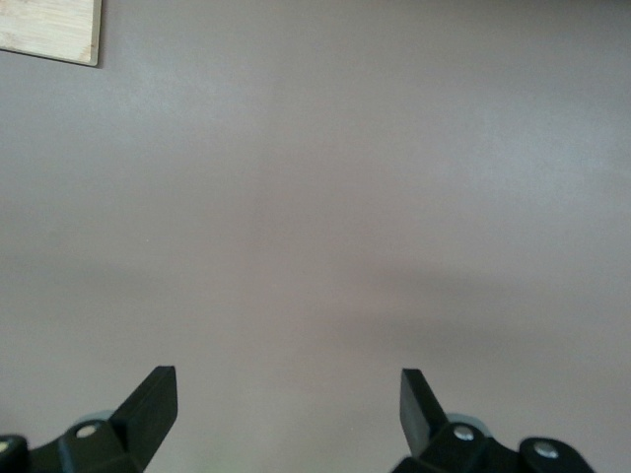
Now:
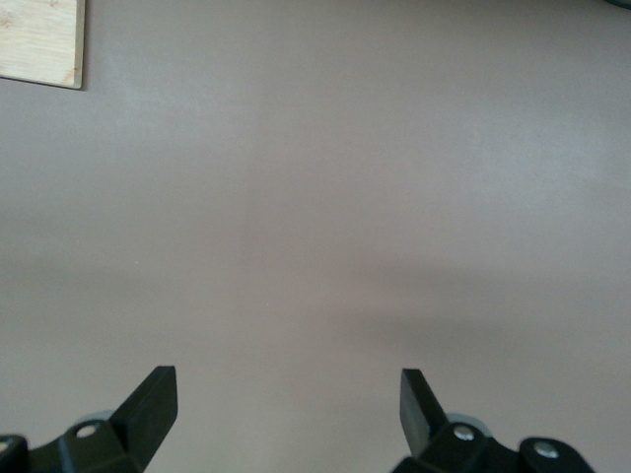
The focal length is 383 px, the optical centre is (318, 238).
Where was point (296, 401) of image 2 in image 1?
[301, 382]
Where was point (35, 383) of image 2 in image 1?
[45, 358]
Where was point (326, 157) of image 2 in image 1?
[338, 139]
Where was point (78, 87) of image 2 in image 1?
[94, 64]
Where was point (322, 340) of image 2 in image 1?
[329, 322]
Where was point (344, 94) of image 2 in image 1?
[357, 77]
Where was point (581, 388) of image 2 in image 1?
[582, 376]
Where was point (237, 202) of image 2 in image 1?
[248, 182]
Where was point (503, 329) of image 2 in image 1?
[507, 316]
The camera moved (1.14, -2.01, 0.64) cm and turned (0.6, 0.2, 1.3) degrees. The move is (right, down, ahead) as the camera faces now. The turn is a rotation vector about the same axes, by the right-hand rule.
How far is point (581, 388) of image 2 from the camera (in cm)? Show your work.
In image 1: (582, 376)
Lens distortion: small
With the camera's turn undone = (582, 376) rotated by (-0.6, -0.2, -1.3) degrees = (584, 374)
Disparity in y = 374 − 388 = -14 px
Pixels from centre = 374 − 238 = 136 px
Depth = (focal length × move down − pixels from centre × move ahead) / disparity = (383 × (-2.01) − 136 × 0.64) / (-14) = (-769.83 − 87.04) / (-14) = -856.87 / (-14) = 61.2 cm
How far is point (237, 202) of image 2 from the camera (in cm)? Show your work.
In image 1: (248, 182)
Lens distortion: small
With the camera's turn undone = (248, 182) rotated by (-0.6, -0.2, -1.3) degrees = (246, 188)
Disparity in y = 188 − 202 = -14 px
Pixels from centre = 188 − 238 = -50 px
Depth = (focal length × move down − pixels from centre × move ahead) / disparity = (383 × (-2.01) − (-50) × 0.64) / (-14) = (-769.83 − (-32)) / (-14) = -737.83 / (-14) = 52.7 cm
